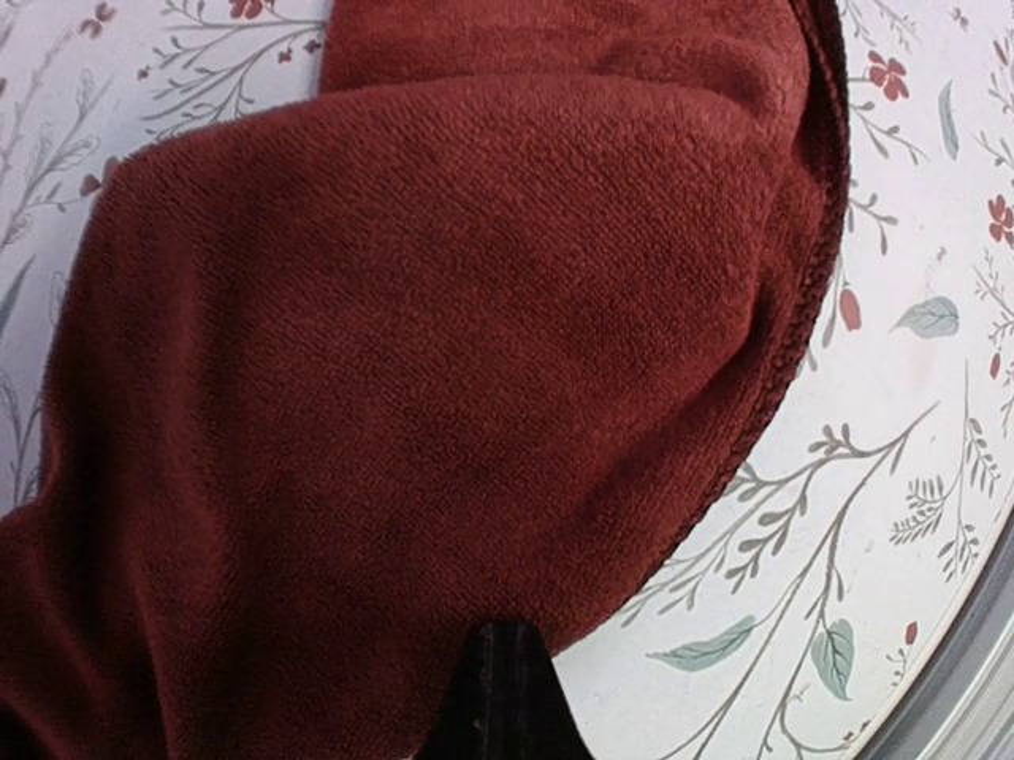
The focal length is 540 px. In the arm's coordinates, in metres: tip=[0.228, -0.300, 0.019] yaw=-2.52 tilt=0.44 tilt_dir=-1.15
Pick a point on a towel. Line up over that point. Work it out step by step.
Towel: at (423, 344)
Going straight down, the gripper lands at: (497, 612)
Gap right in the image ≈ -0.014 m
Gap up in the image ≈ 0.057 m
Image right, in the arm's axes = (cos(yaw), sin(yaw)) = (cos(-2.52), sin(-2.52)) = (-0.813, -0.582)
Image up, in the arm's axes = (-sin(yaw), cos(yaw)) = (0.582, -0.813)
Move = gap right * image right + gap up * image up = -0.014 * (-0.813, -0.582) + 0.057 * (0.582, -0.813) = (0.045, -0.038) m
Target = tip + move = (0.228, -0.300) + (0.045, -0.038) = (0.273, -0.338) m
Distance to move = sqrt(0.045^2 + (-0.038)^2) = 0.059 m
Lined up already (within 0.02 m)? 0.059 >= 0.02, so no
